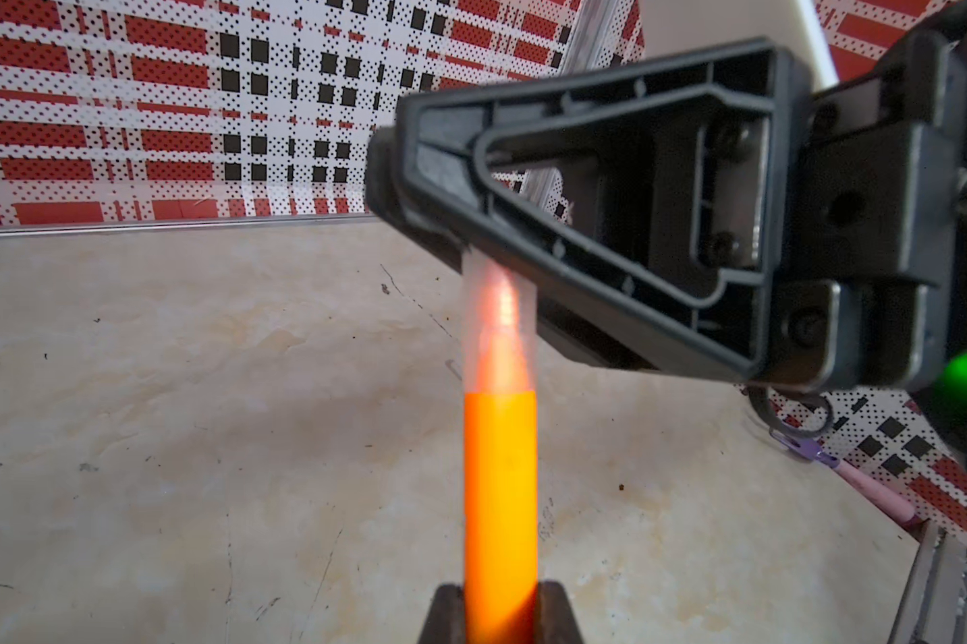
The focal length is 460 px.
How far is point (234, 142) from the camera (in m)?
0.555
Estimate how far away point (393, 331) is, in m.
0.493
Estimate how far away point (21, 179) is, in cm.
45.7
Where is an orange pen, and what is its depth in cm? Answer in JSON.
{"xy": [500, 409], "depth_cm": 8.0}
